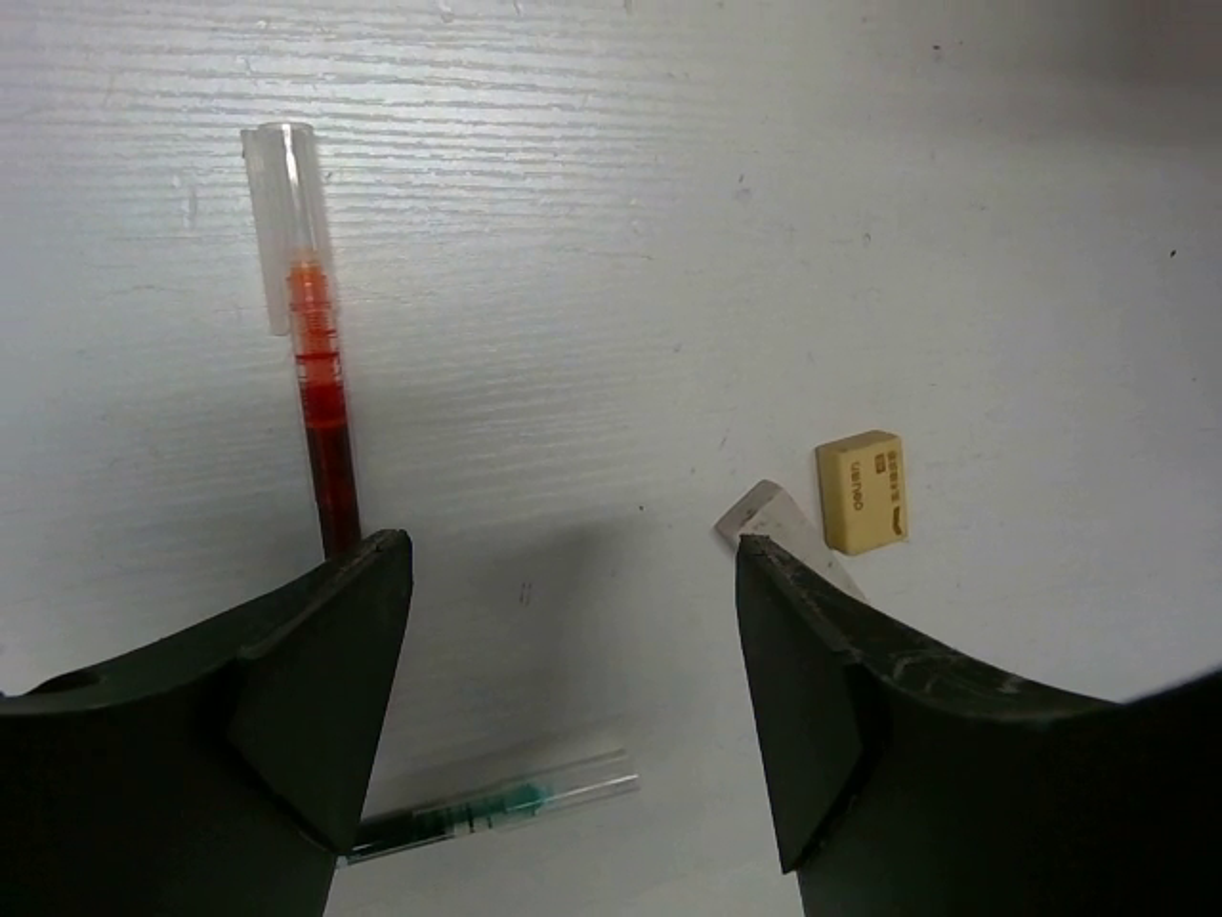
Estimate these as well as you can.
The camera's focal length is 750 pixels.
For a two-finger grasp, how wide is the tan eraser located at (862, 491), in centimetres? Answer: 2.5 centimetres
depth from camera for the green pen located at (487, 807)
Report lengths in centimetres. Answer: 21.3 centimetres
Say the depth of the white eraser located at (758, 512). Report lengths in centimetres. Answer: 20.9 centimetres
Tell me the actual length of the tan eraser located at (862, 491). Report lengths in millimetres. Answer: 34 millimetres
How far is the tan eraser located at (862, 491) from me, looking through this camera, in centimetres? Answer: 21.6 centimetres
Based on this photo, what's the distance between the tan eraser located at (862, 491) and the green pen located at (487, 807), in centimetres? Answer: 14.0 centimetres
